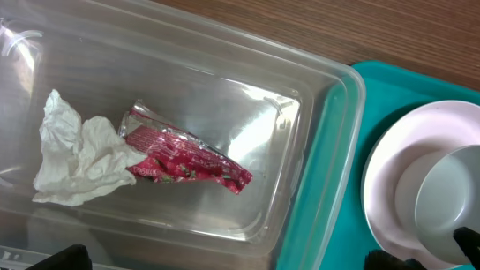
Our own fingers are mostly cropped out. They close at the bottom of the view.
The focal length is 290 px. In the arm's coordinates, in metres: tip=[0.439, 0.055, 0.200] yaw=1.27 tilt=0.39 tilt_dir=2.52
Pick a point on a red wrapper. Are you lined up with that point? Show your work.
Red wrapper: pixel (183, 160)
Going straight down, the gripper lands at: (203, 179)
Gap right in the picture ≈ -0.018 m
Gap up in the picture ≈ 0.017 m
Picture right, in the arm's axes = (cos(yaw), sin(yaw)) = (cos(1.27), sin(1.27)) = (0.296, 0.955)
Picture up, in the arm's axes = (-sin(yaw), cos(yaw)) = (-0.955, 0.296)
Move = gap right × picture right + gap up × picture up = -0.018 × (0.296, 0.955) + 0.017 × (-0.955, 0.296) = (-0.022, -0.012) m
Goal = tip + move = (0.439, 0.055) + (-0.022, -0.012) = (0.417, 0.043) m
Distance to move = √((-0.022)² + (-0.012)²) = 0.025 m
Lined up (within 0.02 m)? 0.025 ≥ 0.02, so no
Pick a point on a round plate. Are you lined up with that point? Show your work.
Round plate: pixel (448, 124)
Going straight down, the gripper lands at: (203, 179)
Gap right in the picture ≈ 0.270 m
Gap up in the picture ≈ 0.055 m
Picture right, in the arm's axes = (cos(yaw), sin(yaw)) = (cos(1.27), sin(1.27)) = (0.296, 0.955)
Picture up, in the arm's axes = (-sin(yaw), cos(yaw)) = (-0.955, 0.296)
Move = gap right × picture right + gap up × picture up = 0.270 × (0.296, 0.955) + 0.055 × (-0.955, 0.296) = (0.027, 0.274) m
Goal = tip + move = (0.439, 0.055) + (0.027, 0.274) = (0.466, 0.329) m
Distance to move = √(0.027² + 0.274²) = 0.275 m
Lined up (within 0.02 m)? 0.275 ≥ 0.02, so no
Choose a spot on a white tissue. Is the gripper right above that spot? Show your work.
White tissue: pixel (89, 155)
Going straight down, the gripper lands at: (203, 179)
Gap right in the picture ≈ -0.096 m
Gap up in the picture ≈ 0.023 m
Picture right, in the arm's axes = (cos(yaw), sin(yaw)) = (cos(1.27), sin(1.27)) = (0.296, 0.955)
Picture up, in the arm's axes = (-sin(yaw), cos(yaw)) = (-0.955, 0.296)
Move = gap right × picture right + gap up × picture up = -0.096 × (0.296, 0.955) + 0.023 × (-0.955, 0.296) = (-0.050, -0.085) m
Goal = tip + move = (0.439, 0.055) + (-0.050, -0.085) = (0.389, -0.030) m
Distance to move = √((-0.050)² + (-0.085)²) = 0.099 m
Lined up (within 0.02 m)? 0.099 ≥ 0.02, so no
